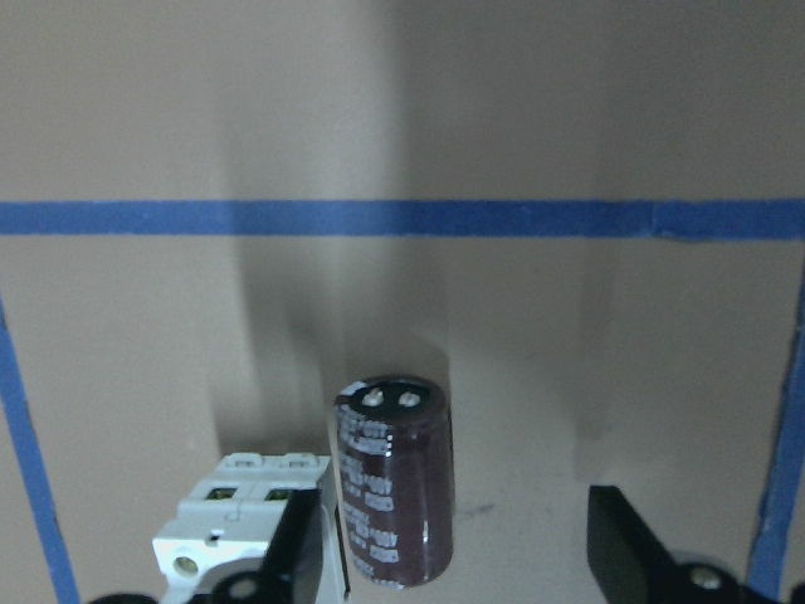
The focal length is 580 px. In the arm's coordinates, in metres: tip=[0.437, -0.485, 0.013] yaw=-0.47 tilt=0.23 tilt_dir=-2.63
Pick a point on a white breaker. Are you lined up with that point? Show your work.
White breaker: at (238, 530)
Spot straight below the gripper: (453, 486)
Offset right in the image: about -0.058 m
Offset up in the image: about -0.003 m
Image right, in the arm's axes = (cos(yaw), sin(yaw)) = (cos(-0.47), sin(-0.47)) = (0.892, -0.453)
Image up, in the arm's axes = (-sin(yaw), cos(yaw)) = (0.453, 0.892)
Move = offset right * image right + offset up * image up = -0.058 * (0.892, -0.453) + (-0.003) * (0.453, 0.892) = (-0.053, 0.024) m
New position = tip + move = (0.437, -0.485) + (-0.053, 0.024) = (0.384, -0.461) m
Length of the move = sqrt((-0.053)^2 + 0.024^2) = 0.058 m
Lined up (within 0.02 m)? 0.058 >= 0.02, so no
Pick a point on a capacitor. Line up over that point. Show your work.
Capacitor: at (391, 485)
Spot straight below the gripper: (453, 486)
Offset right in the image: about -0.017 m
Offset up in the image: about 0.006 m
Image right, in the arm's axes = (cos(yaw), sin(yaw)) = (cos(-0.47), sin(-0.47)) = (0.892, -0.453)
Image up, in the arm's axes = (-sin(yaw), cos(yaw)) = (0.453, 0.892)
Move = offset right * image right + offset up * image up = -0.017 * (0.892, -0.453) + 0.006 * (0.453, 0.892) = (-0.012, 0.013) m
New position = tip + move = (0.437, -0.485) + (-0.012, 0.013) = (0.425, -0.472) m
Length of the move = sqrt((-0.012)^2 + 0.013^2) = 0.018 m
Lined up to begin with (within 0.02 m)? 0.018 < 0.02, so yes
